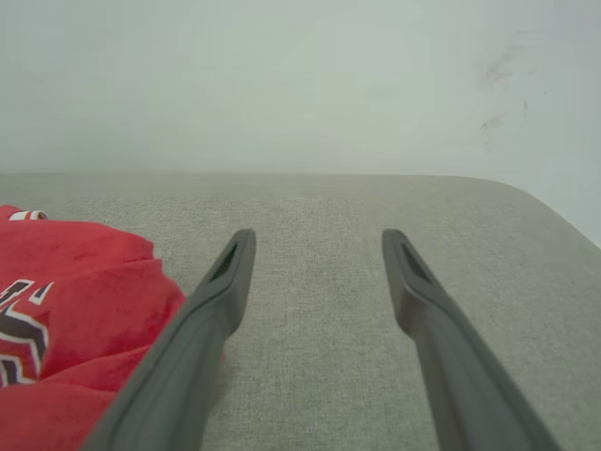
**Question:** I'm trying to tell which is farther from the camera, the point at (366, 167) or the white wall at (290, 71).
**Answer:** The point at (366, 167)

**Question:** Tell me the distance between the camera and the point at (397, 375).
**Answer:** 18.1 centimeters

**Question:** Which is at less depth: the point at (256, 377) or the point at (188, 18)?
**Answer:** The point at (256, 377)

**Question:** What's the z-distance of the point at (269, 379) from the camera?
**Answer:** 17.6 centimeters

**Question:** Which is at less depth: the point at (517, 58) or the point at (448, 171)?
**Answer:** The point at (517, 58)

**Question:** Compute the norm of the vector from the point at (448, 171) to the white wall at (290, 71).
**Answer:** 34.1 centimeters

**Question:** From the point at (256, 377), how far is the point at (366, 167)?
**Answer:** 46.8 centimeters

